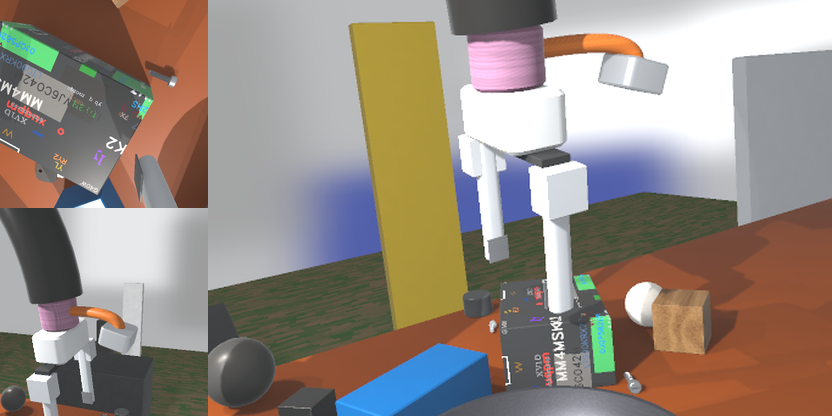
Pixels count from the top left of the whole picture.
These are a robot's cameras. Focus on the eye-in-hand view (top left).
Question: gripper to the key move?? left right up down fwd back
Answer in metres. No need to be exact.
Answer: 0.03 left, 0.06 down, 0.08 forward

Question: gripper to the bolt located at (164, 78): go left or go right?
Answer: right

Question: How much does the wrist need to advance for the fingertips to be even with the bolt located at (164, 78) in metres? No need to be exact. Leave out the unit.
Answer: 0.07

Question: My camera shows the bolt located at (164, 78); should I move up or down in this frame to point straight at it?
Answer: up

